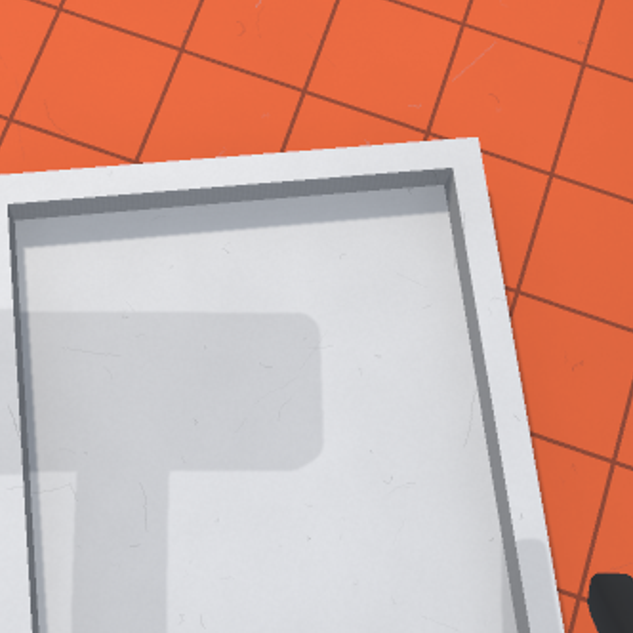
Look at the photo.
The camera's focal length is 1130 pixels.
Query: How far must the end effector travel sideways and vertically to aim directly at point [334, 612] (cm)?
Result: right: 1.6cm, then down: 3.2cm
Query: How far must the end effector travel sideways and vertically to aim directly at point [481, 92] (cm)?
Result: right: 5.2cm, then up: 5.3cm
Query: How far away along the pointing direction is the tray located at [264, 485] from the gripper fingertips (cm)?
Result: 5.3cm
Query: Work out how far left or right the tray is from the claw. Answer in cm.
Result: right: 0.3cm
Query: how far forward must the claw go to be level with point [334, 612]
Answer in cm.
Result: 3.8cm
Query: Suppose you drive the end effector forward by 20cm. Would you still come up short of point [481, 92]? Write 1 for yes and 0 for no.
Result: 0
